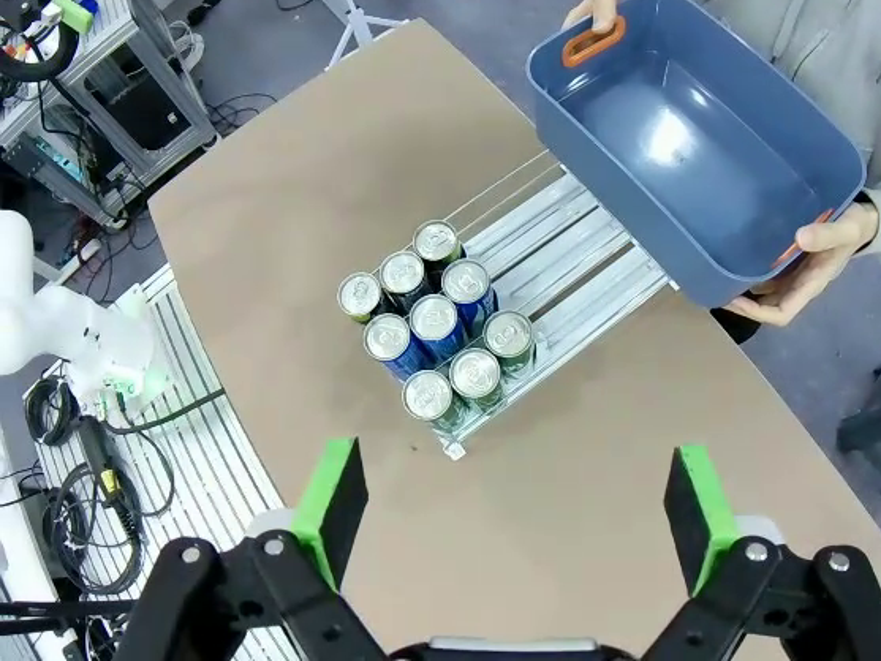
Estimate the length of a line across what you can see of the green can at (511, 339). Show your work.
Physical size ~ 4.9 cm
Endpoints: (492, 352), (532, 327)
Apparent size = sqrt((532 - 492)**2 + (352 - 327)**2) = 47 px
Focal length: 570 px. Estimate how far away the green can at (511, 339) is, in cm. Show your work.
Distance from the camera = focal length * physical size / apparent size = 570 * 4.9 / 47 = 59.4 cm
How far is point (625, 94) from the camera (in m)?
0.56
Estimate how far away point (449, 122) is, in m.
0.85
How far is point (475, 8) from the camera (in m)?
2.09
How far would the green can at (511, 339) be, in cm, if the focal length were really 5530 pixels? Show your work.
Distance from the camera = focal length * physical size / apparent size = 5530 * 4.9 / 47 = 576.5 cm
